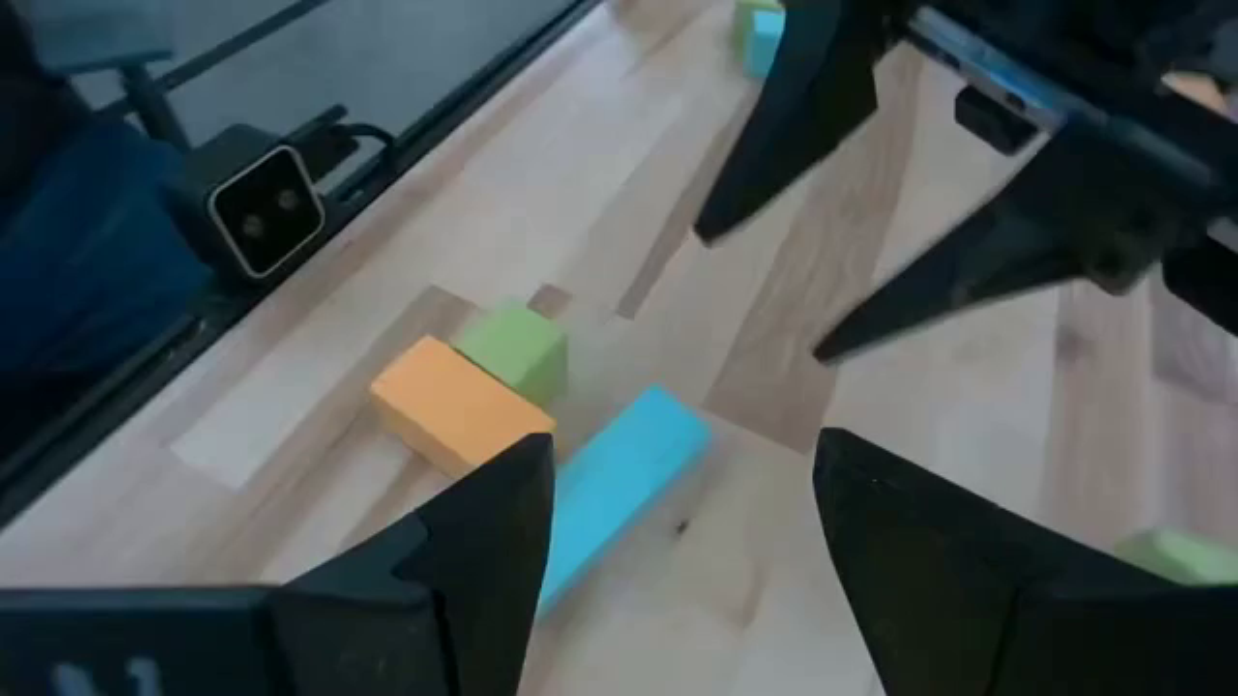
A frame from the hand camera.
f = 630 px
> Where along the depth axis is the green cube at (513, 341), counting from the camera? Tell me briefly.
It's roughly 0.230 meters from the lens.
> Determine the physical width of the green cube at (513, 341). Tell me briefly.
Probably around 0.040 meters.
